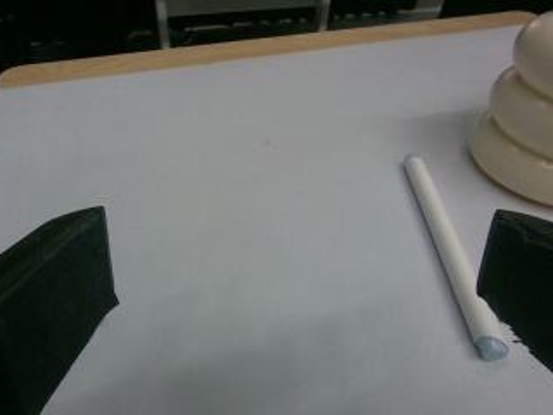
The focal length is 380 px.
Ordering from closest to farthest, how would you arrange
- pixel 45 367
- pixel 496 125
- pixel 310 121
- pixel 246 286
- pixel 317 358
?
1. pixel 45 367
2. pixel 317 358
3. pixel 246 286
4. pixel 496 125
5. pixel 310 121

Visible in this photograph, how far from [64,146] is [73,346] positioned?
0.771 ft

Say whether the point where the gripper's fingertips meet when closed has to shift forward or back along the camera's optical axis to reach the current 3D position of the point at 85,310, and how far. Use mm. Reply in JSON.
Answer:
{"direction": "back", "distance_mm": 39}

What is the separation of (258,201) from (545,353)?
0.18 meters

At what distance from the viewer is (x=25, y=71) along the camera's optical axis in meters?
0.38

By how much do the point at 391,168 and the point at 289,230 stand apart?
99 mm

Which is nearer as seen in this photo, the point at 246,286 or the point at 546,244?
the point at 546,244

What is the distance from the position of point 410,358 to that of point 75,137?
263 mm

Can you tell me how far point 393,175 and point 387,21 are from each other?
241.6 centimetres

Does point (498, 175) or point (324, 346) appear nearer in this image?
point (324, 346)

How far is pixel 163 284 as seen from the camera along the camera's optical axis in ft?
0.62

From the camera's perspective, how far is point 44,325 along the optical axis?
0.06 meters

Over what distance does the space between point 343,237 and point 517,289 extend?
0.14 metres

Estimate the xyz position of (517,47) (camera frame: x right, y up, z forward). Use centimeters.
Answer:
(14.8, 9.9, 23.7)

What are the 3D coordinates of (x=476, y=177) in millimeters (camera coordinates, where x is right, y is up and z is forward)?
(141, 21, 273)

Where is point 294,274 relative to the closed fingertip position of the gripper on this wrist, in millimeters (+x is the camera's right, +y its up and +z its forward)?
(5, -28, 87)

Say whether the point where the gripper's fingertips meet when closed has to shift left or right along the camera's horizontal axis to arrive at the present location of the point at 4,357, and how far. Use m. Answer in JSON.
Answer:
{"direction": "left", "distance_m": 0.046}

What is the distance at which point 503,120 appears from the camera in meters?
0.25

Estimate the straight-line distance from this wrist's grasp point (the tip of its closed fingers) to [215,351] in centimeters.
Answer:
8.4

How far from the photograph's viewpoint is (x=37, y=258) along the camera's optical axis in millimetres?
64

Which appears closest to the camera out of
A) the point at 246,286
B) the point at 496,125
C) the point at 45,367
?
the point at 45,367

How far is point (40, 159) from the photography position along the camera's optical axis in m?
0.25

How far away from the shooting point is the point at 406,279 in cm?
20.4

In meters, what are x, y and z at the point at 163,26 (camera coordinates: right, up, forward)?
(-0.468, 0.744, 1.522)

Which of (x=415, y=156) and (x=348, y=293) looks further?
(x=415, y=156)

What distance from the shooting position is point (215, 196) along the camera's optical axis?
0.24 metres

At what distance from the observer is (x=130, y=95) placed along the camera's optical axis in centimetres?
32.0
